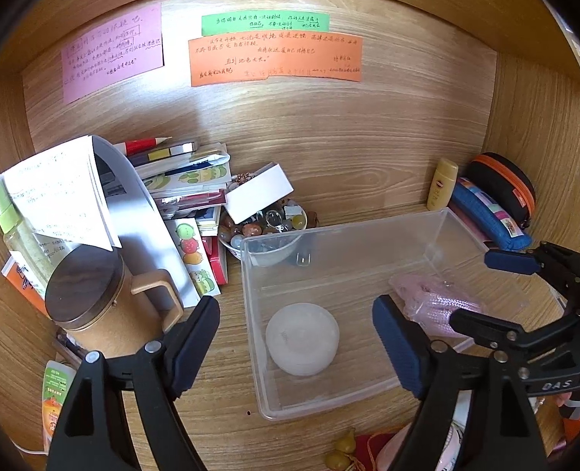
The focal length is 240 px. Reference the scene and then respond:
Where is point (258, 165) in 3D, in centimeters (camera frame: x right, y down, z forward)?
(-4.2, -9.1, 29.5)

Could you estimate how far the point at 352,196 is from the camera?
0.359 m

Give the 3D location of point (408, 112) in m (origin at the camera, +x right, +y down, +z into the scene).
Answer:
(0.176, -0.186, 0.288)

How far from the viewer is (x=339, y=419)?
0.500ft

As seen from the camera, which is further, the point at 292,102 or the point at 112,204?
the point at 292,102

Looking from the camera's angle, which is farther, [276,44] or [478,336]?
[276,44]

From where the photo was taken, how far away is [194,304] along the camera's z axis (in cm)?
24.7

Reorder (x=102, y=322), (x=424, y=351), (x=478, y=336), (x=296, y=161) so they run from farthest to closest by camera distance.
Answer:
(x=296, y=161), (x=102, y=322), (x=478, y=336), (x=424, y=351)

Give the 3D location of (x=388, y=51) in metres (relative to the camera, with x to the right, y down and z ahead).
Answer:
(0.128, -0.246, 0.223)

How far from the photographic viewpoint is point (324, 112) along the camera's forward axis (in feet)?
0.884

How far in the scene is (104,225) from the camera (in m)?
0.104

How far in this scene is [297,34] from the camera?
19.5 centimetres

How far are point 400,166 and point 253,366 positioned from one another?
0.356m

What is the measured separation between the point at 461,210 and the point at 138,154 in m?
0.487

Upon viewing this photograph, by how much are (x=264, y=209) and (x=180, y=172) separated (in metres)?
0.102

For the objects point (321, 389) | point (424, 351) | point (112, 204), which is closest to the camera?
point (424, 351)

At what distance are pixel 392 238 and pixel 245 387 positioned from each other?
0.226m

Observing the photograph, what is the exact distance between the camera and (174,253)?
196 millimetres

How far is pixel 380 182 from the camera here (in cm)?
35.6

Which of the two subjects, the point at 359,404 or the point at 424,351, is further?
the point at 359,404

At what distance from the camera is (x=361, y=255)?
0.883ft

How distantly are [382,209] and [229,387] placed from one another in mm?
353

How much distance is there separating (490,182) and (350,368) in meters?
0.383
